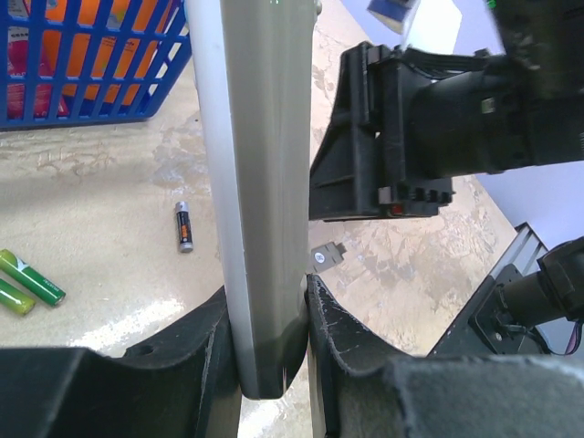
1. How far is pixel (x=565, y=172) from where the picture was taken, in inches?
I'd estimate 25.5 in.
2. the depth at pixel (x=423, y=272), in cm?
44.4 cm from the camera.
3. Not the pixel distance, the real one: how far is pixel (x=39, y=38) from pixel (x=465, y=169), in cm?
Estimated: 24.5 cm.
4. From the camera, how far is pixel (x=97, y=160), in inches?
Pixel (x=97, y=160) sits about 10.9 in away.
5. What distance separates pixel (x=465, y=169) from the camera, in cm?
Around 19.3 cm.
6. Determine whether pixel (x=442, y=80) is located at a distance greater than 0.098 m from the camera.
yes
